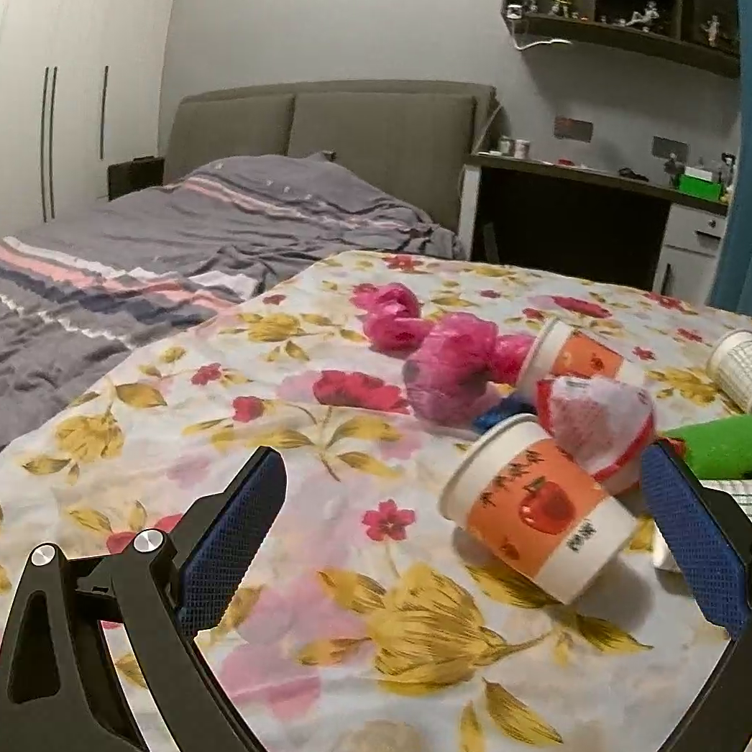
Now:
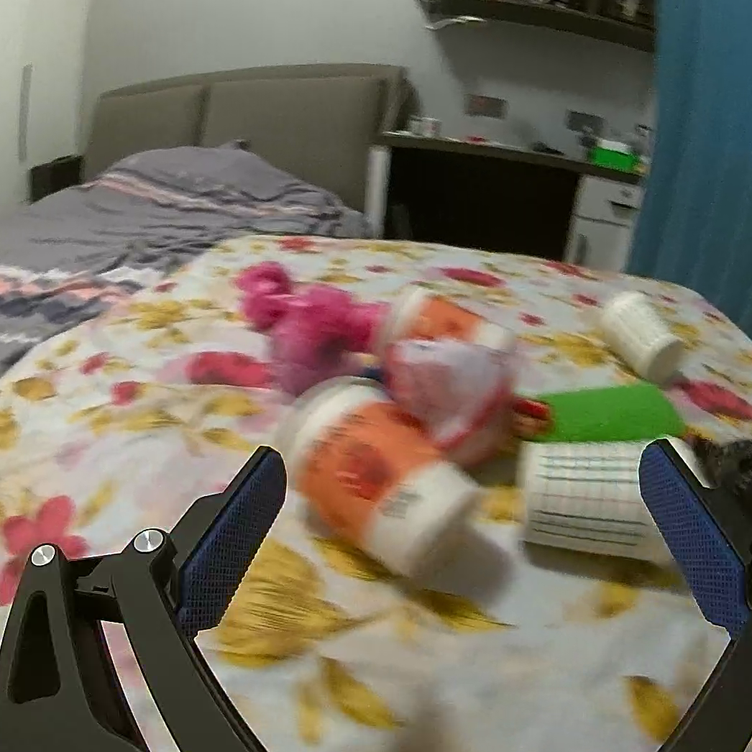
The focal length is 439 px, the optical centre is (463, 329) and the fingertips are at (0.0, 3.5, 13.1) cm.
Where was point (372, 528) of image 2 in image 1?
[548, 561]
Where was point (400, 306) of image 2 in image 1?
[543, 340]
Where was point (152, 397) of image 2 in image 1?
[279, 416]
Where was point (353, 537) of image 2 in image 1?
[523, 568]
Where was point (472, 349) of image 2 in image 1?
[619, 388]
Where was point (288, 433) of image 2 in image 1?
[447, 462]
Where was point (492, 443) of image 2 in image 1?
[635, 477]
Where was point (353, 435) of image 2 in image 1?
[533, 471]
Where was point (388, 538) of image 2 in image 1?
[562, 570]
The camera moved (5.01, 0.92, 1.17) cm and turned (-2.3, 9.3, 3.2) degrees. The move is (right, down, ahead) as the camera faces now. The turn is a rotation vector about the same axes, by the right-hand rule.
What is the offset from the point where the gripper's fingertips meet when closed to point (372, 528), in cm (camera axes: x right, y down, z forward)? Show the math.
In image 1: (548, 561)
Lens distortion: too large to triangulate
Estimated depth ≈ 16.2 cm
Right of the camera ≈ -3.7 cm
Down from the camera ≈ 8.1 cm
From the fingertips = (right, down, depth) − fingertips = (-3.7, 8.1, 16.2) − (0.0, 3.5, 13.1) = (-3.7, 4.6, 3.1) cm
Between the fingers? no
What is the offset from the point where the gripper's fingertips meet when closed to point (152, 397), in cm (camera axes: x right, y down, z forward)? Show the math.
In image 1: (279, 416)
Lens distortion: too large to triangulate
Estimated depth ≈ 25.6 cm
Right of the camera ≈ -22.5 cm
Down from the camera ≈ 5.0 cm
From the fingertips = (right, down, depth) − fingertips = (-22.5, 5.0, 25.6) − (0.0, 3.5, 13.1) = (-22.5, 1.5, 12.5) cm
Between the fingers? no
